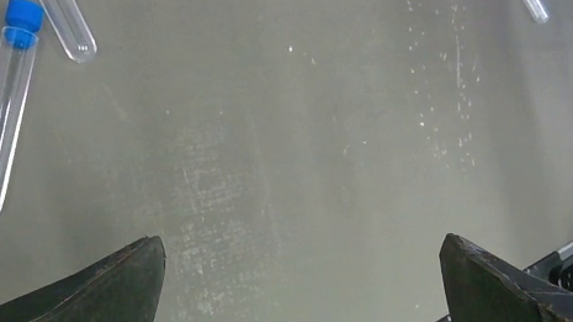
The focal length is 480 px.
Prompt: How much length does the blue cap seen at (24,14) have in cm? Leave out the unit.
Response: 1.9

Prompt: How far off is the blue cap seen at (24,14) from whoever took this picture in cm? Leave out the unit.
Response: 18.8

